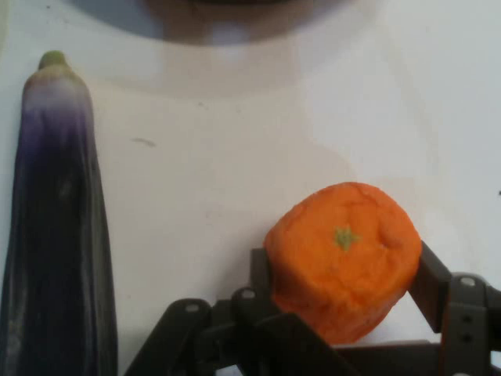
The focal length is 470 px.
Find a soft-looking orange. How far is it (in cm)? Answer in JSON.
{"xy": [345, 248], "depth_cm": 15.0}
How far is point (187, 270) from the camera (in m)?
0.219
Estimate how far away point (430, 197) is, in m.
0.242
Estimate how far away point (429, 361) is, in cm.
10.7
